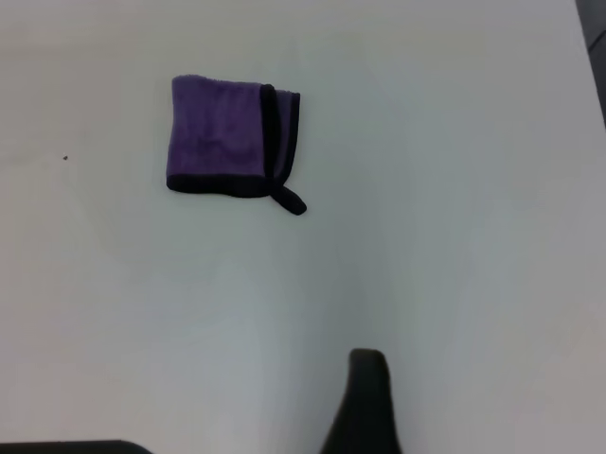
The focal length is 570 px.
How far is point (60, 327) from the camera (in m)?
0.481
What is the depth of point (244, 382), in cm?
47.4
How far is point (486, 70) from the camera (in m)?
0.577
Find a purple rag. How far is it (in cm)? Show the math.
Pixel: (232, 146)
Edge pixels: (171, 135), (294, 151)
Apparent span = √((294 − 171)² + (151 − 135)²) = 124 px
Actual span ≈ 11.3 cm
Distance = focal length × actual span / apparent span = 570 × 11.3 / 124 = 51.9 cm
